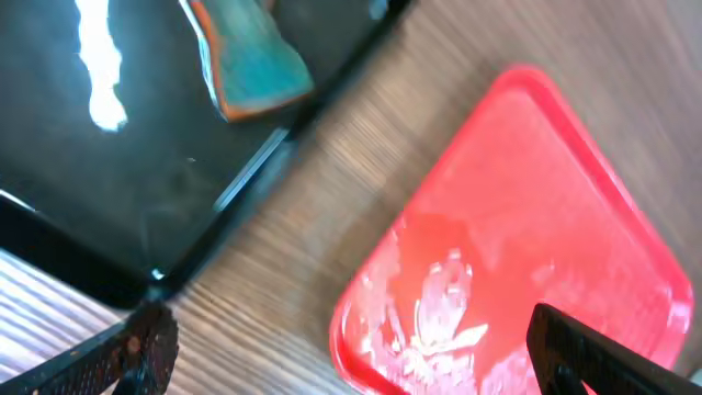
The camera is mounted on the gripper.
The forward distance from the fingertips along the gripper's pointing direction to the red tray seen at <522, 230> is 21 centimetres.
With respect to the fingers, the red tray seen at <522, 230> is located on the right.
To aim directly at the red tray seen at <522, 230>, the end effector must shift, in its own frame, down.
